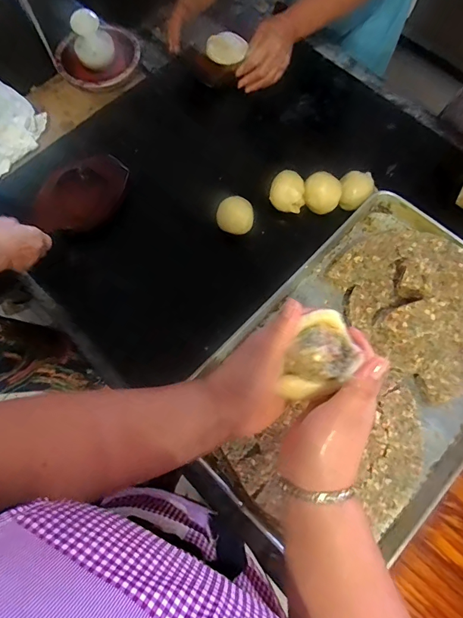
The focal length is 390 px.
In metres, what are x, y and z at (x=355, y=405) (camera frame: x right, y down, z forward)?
(0.097, 0.075, 0.302)

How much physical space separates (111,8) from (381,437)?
128.9cm

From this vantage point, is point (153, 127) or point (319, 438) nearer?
point (319, 438)

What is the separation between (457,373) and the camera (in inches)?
25.09

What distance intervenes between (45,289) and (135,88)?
1.685ft

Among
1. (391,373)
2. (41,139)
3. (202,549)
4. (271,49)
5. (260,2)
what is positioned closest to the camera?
(202,549)

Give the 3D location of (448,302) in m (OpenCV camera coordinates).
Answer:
(0.378, -0.012, 0.671)

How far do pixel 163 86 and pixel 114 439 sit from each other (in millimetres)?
838

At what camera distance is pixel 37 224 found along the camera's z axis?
734 millimetres

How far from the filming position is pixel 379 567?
0.28 m

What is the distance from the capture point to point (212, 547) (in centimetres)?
38.6

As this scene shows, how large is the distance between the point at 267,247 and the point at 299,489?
1.868ft

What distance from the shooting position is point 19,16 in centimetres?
83.9

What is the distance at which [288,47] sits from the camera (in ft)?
2.58

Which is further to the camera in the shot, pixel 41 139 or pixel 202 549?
pixel 41 139

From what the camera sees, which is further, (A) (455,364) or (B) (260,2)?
(B) (260,2)

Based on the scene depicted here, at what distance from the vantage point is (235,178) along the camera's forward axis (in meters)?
0.83

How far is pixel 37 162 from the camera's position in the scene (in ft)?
2.76

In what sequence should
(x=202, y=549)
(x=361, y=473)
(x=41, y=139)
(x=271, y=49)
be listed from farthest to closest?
(x=41, y=139) → (x=271, y=49) → (x=361, y=473) → (x=202, y=549)

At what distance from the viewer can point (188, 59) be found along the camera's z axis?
898 millimetres

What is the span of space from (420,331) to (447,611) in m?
0.40

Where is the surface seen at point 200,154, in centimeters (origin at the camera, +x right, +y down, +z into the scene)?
(-6.6, -33.5, 83.5)

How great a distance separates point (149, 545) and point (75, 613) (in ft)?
0.30
